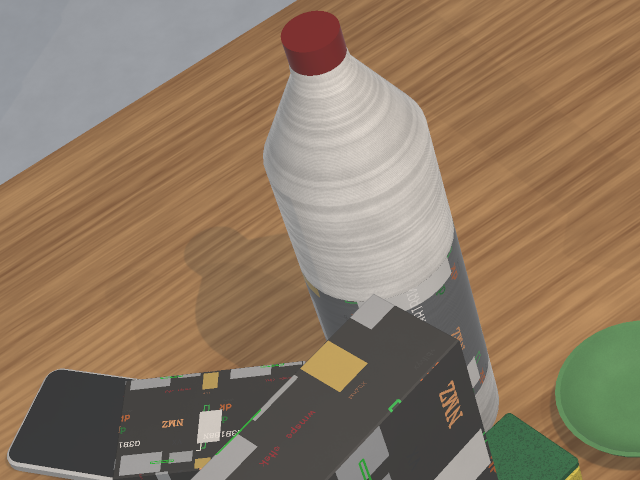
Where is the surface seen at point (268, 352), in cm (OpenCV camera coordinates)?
(-3.3, 7.2, 123.1)

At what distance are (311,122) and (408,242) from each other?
9.0 centimetres

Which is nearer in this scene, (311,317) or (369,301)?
(369,301)

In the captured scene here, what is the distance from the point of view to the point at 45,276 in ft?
4.338

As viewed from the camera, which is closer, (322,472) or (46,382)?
(322,472)

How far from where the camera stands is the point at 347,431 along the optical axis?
826mm

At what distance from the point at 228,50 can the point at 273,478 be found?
2.185ft

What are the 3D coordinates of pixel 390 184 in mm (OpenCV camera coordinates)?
(36, -28, 976)

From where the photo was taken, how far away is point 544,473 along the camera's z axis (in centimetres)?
109.2

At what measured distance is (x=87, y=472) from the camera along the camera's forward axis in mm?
1188

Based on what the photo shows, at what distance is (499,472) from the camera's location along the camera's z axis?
1.099 m

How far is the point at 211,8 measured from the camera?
277.7 cm

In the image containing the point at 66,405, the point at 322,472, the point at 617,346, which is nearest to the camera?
the point at 322,472

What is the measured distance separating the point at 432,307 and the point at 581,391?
0.142 m

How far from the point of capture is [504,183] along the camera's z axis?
1282 millimetres

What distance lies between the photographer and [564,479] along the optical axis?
42.96 inches

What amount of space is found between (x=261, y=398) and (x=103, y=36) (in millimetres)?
1874

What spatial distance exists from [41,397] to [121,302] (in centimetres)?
9.1

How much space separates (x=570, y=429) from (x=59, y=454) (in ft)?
1.055

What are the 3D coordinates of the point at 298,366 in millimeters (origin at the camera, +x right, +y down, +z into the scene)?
(-11, 65, 985)

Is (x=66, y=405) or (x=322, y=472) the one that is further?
(x=66, y=405)

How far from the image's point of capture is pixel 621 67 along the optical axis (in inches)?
52.36

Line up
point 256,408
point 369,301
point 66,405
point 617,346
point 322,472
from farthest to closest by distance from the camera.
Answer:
point 66,405, point 617,346, point 256,408, point 369,301, point 322,472
